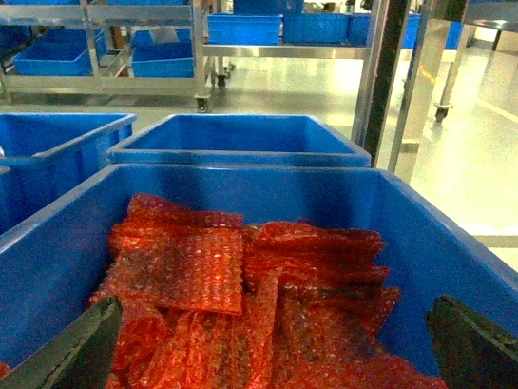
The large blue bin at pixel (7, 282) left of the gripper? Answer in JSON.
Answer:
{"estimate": true}
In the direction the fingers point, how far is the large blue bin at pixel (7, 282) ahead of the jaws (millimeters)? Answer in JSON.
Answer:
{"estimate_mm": 127}
